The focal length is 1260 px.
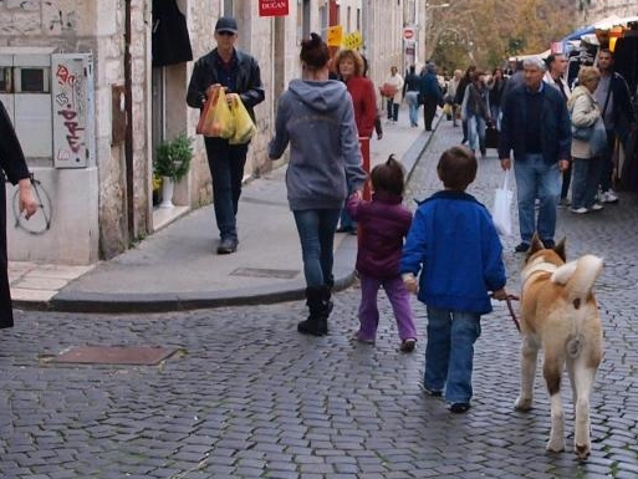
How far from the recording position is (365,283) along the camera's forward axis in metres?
7.77

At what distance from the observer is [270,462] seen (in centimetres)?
550

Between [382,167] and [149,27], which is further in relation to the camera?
[149,27]

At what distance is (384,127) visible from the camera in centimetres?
3236

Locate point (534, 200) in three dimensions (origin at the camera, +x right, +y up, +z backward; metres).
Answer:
(2.02, 0.37, -11.83)

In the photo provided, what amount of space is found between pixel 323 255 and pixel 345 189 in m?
0.49

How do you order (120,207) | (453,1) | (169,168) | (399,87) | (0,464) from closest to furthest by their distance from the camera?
(0,464) < (120,207) < (169,168) < (399,87) < (453,1)

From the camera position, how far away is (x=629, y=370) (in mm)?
7260

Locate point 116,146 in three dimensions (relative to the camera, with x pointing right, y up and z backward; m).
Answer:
(-1.69, 0.78, -10.39)

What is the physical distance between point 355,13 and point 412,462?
2577 centimetres

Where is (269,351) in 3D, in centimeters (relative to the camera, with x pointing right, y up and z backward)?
(-30, -67, -758)

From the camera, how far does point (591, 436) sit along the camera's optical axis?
19.7ft

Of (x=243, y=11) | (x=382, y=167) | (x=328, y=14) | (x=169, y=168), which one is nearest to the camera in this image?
(x=382, y=167)

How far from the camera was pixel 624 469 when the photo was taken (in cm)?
550

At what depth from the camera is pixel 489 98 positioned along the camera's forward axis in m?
26.3

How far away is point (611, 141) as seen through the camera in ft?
49.4

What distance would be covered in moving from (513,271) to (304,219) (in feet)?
9.98

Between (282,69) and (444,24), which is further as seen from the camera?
(444,24)

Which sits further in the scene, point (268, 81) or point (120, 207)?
point (268, 81)

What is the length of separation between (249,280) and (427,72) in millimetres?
24842

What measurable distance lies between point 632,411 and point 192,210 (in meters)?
7.43

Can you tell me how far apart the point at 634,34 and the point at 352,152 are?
10.1 meters

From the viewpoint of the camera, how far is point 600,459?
564cm
